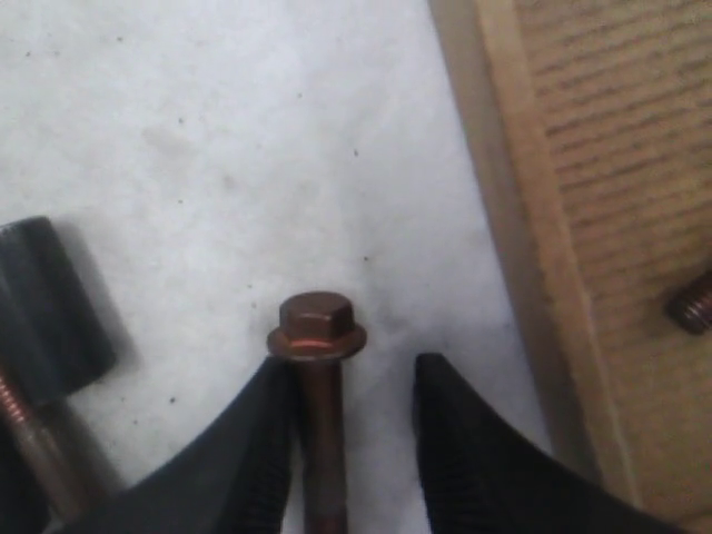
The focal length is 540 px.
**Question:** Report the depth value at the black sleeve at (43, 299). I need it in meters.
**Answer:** Around 0.102m

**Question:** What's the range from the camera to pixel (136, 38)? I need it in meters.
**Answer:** Around 0.109m

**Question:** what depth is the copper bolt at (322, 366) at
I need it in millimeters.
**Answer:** Around 108mm

